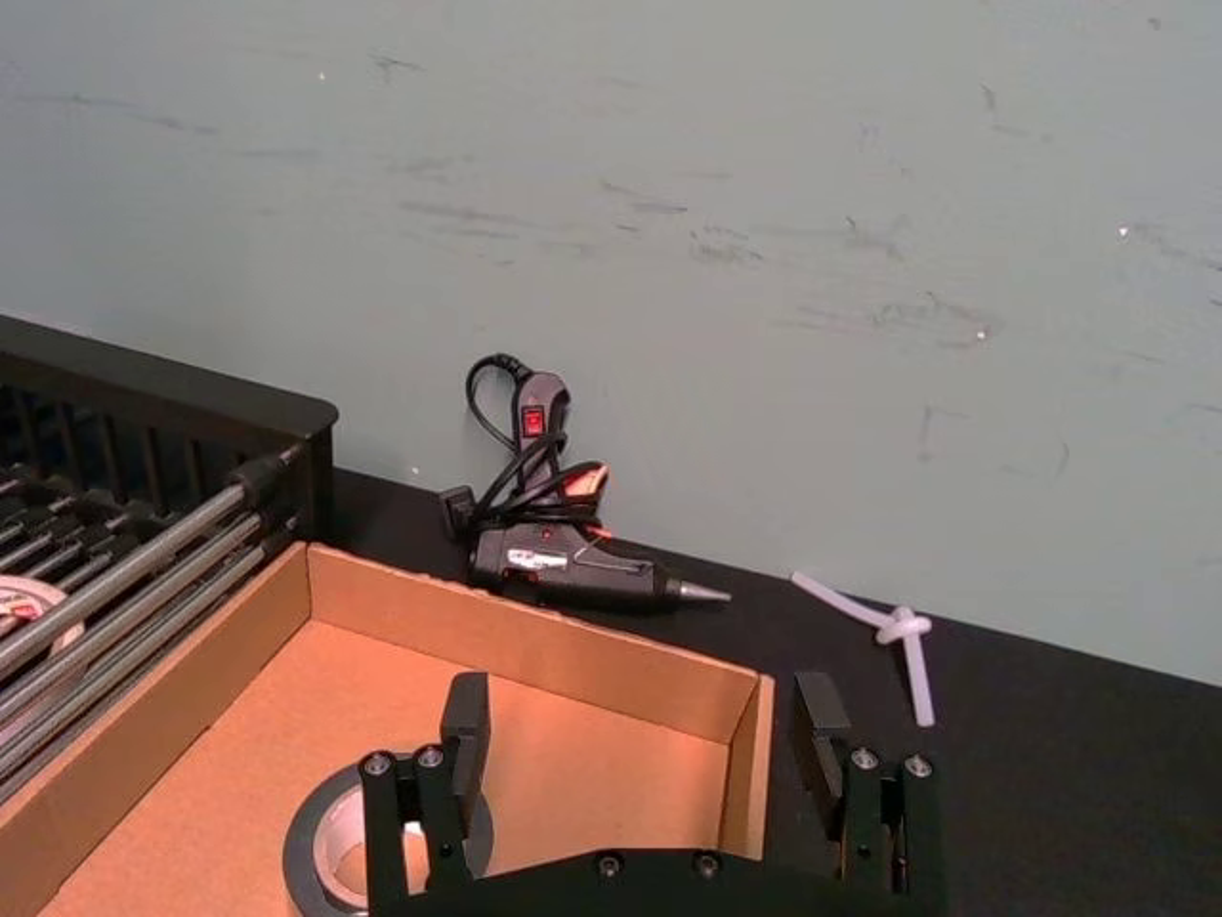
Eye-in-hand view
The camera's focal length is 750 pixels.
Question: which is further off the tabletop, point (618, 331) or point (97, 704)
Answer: point (618, 331)

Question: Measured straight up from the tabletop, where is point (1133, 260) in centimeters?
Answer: 19.2 cm

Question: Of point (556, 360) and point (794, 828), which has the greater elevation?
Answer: point (556, 360)

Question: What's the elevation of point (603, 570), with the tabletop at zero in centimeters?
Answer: 2.4 cm

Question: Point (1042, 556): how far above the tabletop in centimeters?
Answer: 5.1 cm

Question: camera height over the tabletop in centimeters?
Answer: 24.2 cm

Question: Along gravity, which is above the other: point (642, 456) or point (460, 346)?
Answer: point (460, 346)

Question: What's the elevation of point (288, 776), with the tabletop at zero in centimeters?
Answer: 0.0 cm

